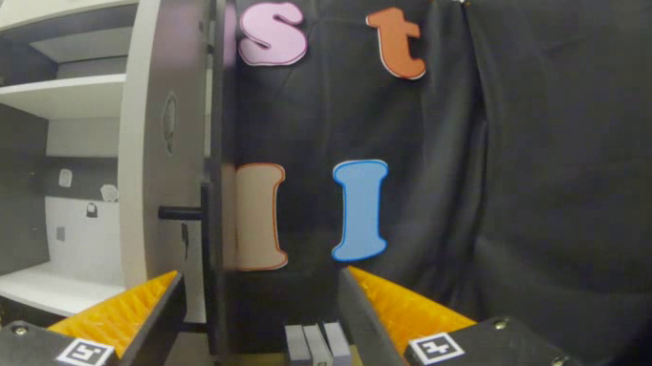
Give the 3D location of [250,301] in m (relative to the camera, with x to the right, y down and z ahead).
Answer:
(-0.185, 0.372, 0.757)

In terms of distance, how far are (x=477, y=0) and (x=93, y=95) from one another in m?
1.188

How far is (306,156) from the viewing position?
2.548 feet

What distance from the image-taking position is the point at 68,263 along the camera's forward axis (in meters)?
0.544

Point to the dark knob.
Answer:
[181,213]

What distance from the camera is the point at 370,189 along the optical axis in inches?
32.07

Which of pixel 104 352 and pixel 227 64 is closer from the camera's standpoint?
pixel 104 352

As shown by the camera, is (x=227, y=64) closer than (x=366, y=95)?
Yes

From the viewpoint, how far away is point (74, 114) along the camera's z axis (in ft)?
1.646

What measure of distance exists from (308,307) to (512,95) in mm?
892

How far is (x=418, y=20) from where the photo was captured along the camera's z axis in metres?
0.861

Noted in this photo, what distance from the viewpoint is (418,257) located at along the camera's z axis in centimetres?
83.1

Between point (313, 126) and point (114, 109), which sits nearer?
point (114, 109)

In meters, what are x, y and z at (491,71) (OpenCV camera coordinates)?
(0.552, -0.368, 0.813)

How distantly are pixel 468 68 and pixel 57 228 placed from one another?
1298mm

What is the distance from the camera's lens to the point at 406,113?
83.2 cm

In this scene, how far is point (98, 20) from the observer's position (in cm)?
37.7

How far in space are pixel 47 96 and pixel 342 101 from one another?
0.710 metres
